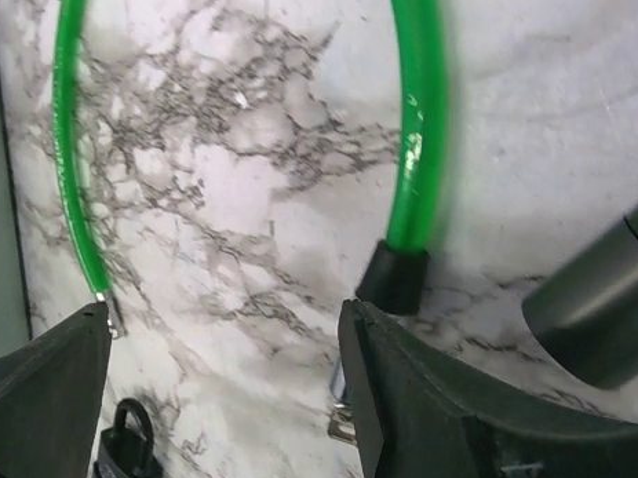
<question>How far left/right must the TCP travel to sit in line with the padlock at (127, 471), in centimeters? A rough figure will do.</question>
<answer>left: 7</answer>
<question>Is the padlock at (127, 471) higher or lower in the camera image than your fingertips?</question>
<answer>lower</answer>
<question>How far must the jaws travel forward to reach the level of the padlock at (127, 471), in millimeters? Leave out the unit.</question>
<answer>31</answer>
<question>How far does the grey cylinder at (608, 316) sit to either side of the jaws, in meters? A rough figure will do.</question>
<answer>right: 0.08</answer>
